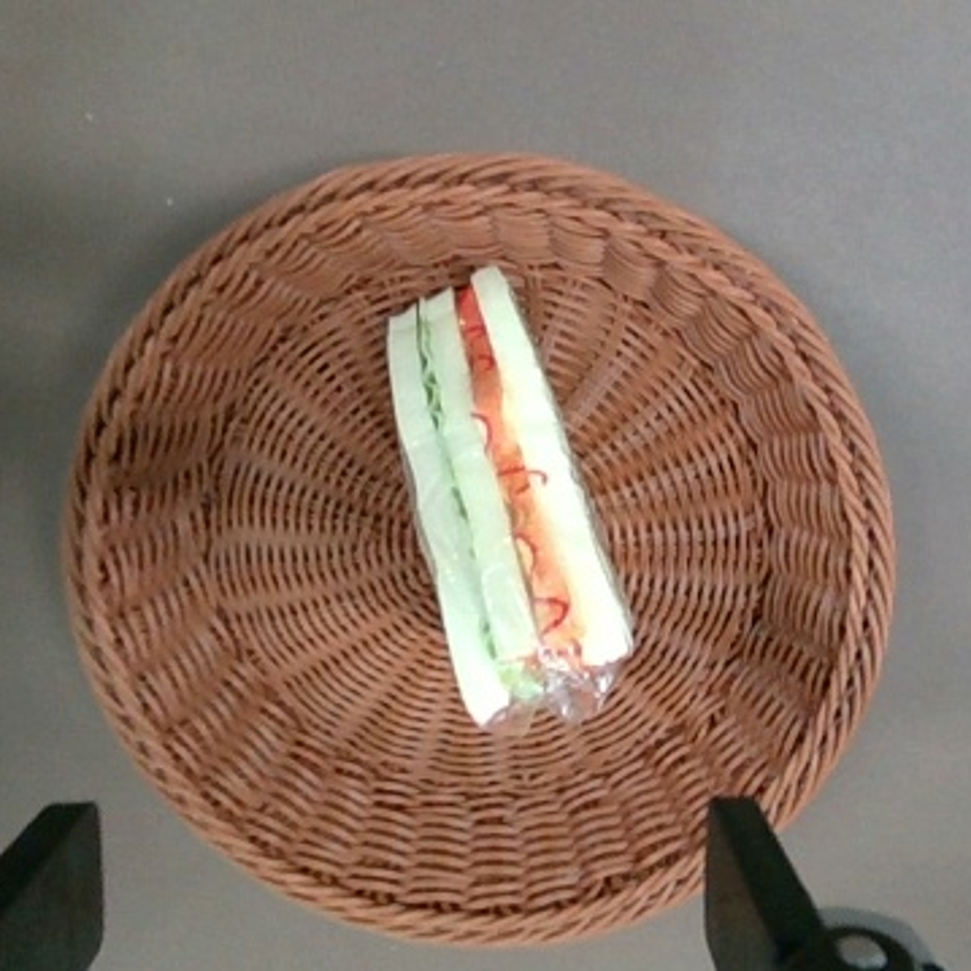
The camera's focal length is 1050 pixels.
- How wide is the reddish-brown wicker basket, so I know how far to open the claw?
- 291 mm
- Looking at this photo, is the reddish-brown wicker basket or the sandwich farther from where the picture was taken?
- the reddish-brown wicker basket
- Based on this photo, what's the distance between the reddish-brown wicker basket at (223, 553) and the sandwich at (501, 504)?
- 153 mm
